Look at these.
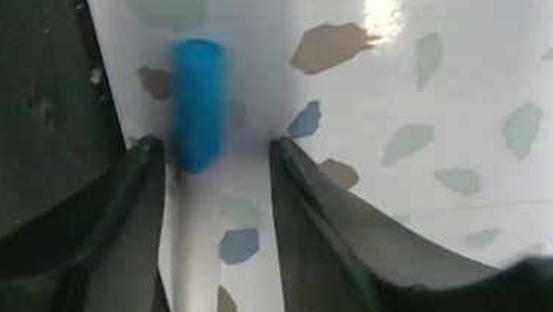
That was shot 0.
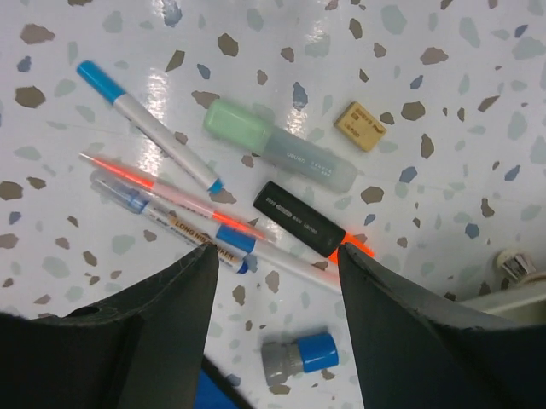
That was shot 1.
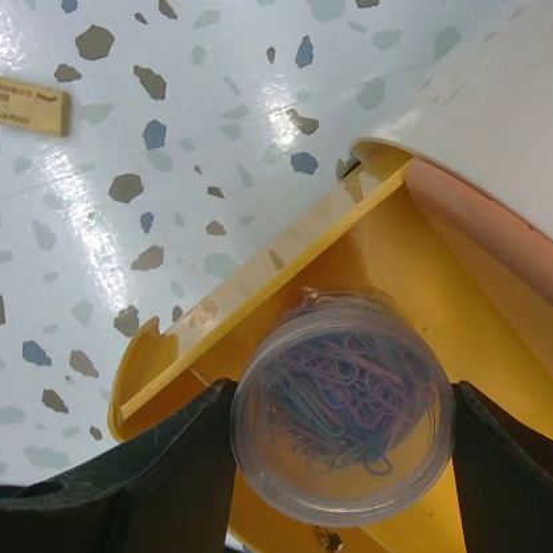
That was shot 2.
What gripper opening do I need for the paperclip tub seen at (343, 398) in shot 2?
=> In reality, the paperclip tub seen at (343, 398) in shot 2 is 2.2 in wide.
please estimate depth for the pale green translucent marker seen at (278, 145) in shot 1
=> The distance between the camera and the pale green translucent marker seen at (278, 145) in shot 1 comes out to 9.3 in.
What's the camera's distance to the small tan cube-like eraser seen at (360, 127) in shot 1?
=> Looking through the camera, the small tan cube-like eraser seen at (360, 127) in shot 1 is about 9.5 in away.
